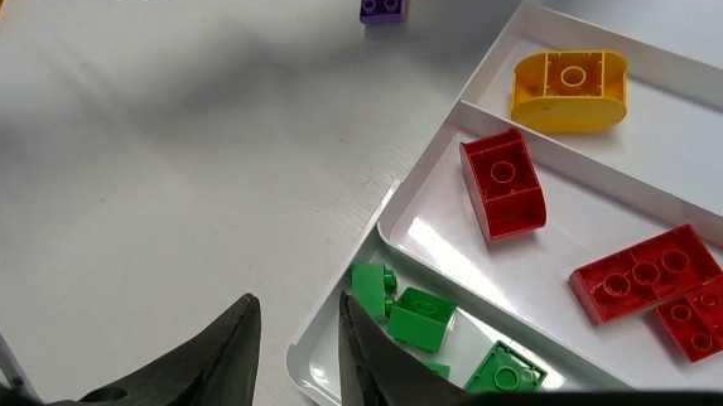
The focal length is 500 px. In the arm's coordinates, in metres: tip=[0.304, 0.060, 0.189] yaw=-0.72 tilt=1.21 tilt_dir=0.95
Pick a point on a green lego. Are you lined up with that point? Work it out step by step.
Green lego: at (422, 314)
Spot straight below the gripper: (378, 361)
Gap right in the picture ≈ 0.030 m
Gap up in the picture ≈ 0.024 m
Picture right, in the arm's axes = (cos(yaw), sin(yaw)) = (cos(-0.72), sin(-0.72)) = (0.752, -0.659)
Picture up, in the arm's axes = (-sin(yaw), cos(yaw)) = (0.659, 0.752)
Move = gap right × picture right + gap up × picture up = 0.030 × (0.752, -0.659) + 0.024 × (0.659, 0.752) = (0.038, -0.002) m
Goal = tip + move = (0.304, 0.060) + (0.038, -0.002) = (0.342, 0.058) m
Distance to move = √(0.038² + (-0.002)²) = 0.038 m
Lined up (within 0.02 m)? 0.038 ≥ 0.02, so no
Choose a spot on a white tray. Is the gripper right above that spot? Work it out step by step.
White tray: at (620, 187)
Spot straight below the gripper: (378, 361)
Gap right in the picture ≈ 0.149 m
Gap up in the picture ≈ 0.097 m
Picture right, in the arm's axes = (cos(yaw), sin(yaw)) = (cos(-0.72), sin(-0.72)) = (0.752, -0.659)
Picture up, in the arm's axes = (-sin(yaw), cos(yaw)) = (0.659, 0.752)
Move = gap right × picture right + gap up × picture up = 0.149 × (0.752, -0.659) + 0.097 × (0.659, 0.752) = (0.176, -0.025) m
Goal = tip + move = (0.304, 0.060) + (0.176, -0.025) = (0.480, 0.035) m
Distance to move = √(0.176² + (-0.025)²) = 0.178 m
Lined up (within 0.02 m)? 0.178 ≥ 0.02, so no
